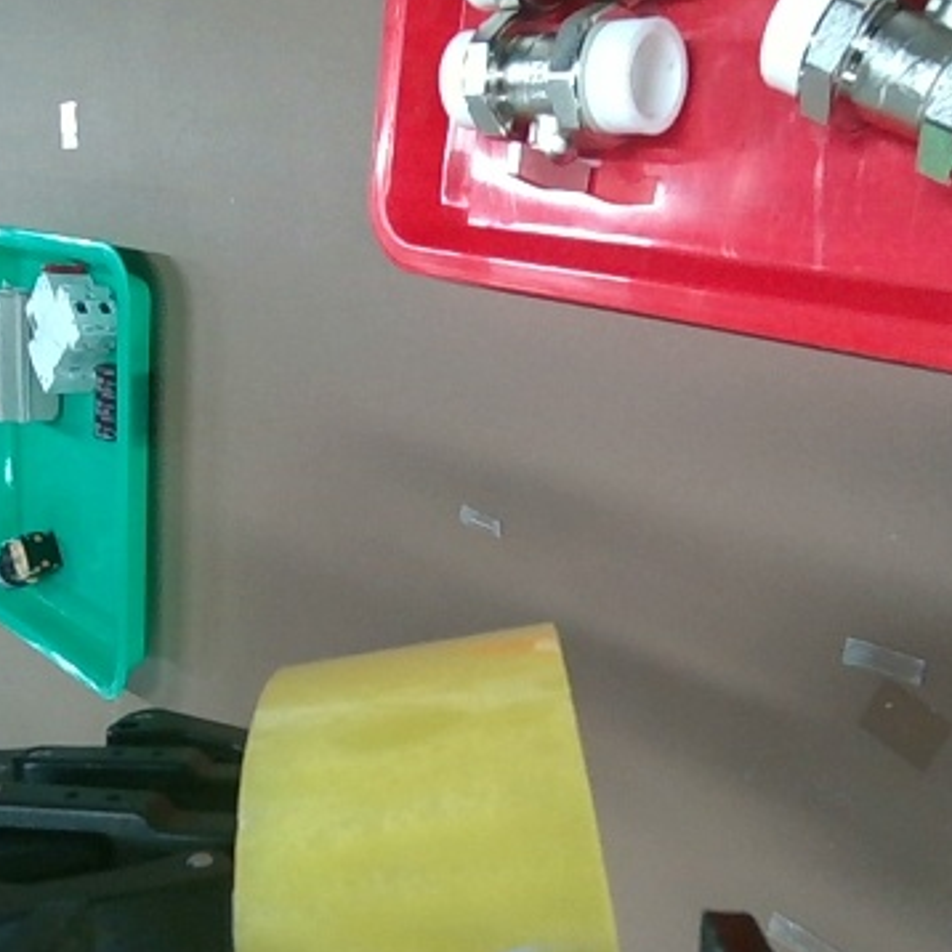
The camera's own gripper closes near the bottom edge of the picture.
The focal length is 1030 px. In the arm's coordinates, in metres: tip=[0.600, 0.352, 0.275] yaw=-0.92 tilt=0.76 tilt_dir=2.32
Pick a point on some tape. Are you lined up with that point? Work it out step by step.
Tape: pixel (429, 873)
Going straight down, the gripper lands at: (406, 931)
Gap right in the picture ~ 0.006 m
Gap up in the picture ~ 0.013 m
Picture right, in the arm's axes = (cos(yaw), sin(yaw)) = (cos(-0.92), sin(-0.92)) = (0.606, -0.796)
Picture up, in the arm's axes = (-sin(yaw), cos(yaw)) = (0.796, 0.606)
Move = gap right * picture right + gap up * picture up = 0.006 * (0.606, -0.796) + 0.013 * (0.796, 0.606) = (0.014, 0.003) m
Goal = tip + move = (0.600, 0.352) + (0.014, 0.003) = (0.614, 0.355) m
Length of the move = sqrt(0.014**2 + 0.003**2) = 0.014 m
Lined up (within 0.02 m)? 0.014 < 0.02, so yes
